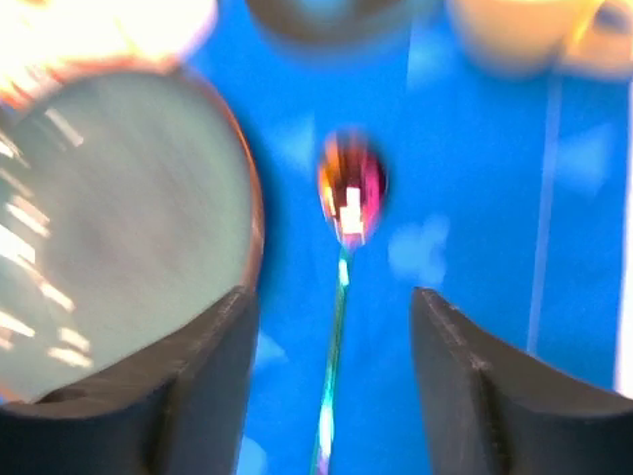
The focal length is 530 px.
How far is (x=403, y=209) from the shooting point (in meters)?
0.282

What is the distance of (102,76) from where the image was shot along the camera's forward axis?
320 millimetres

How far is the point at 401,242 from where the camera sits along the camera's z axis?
0.280 m

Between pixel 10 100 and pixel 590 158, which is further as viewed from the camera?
pixel 10 100

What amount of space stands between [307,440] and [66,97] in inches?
9.75

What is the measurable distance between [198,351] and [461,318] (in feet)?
0.183

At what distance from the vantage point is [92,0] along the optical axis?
34.7 cm

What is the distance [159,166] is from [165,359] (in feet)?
0.783

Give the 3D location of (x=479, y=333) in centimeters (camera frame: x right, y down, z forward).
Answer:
(3.2, 1.9, 10.5)

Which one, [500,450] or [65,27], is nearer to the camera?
[500,450]

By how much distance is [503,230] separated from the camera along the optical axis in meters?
0.269

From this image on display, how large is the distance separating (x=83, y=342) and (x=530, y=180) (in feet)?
0.864

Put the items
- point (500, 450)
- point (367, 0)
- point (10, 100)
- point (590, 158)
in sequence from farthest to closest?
point (10, 100), point (367, 0), point (590, 158), point (500, 450)

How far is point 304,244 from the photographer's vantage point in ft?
0.959

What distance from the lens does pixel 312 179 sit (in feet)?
0.967

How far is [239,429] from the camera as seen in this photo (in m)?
0.128

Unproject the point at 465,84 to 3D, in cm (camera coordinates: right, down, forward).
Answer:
(8.1, -8.3, 28.3)
